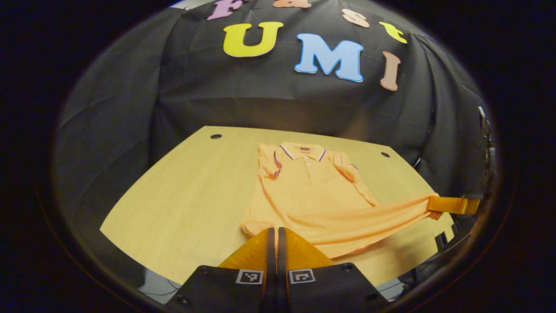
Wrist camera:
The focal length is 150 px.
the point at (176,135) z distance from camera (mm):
853
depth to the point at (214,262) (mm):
184
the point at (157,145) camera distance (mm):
853
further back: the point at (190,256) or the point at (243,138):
point at (243,138)
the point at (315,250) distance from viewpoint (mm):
94
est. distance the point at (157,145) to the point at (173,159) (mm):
663
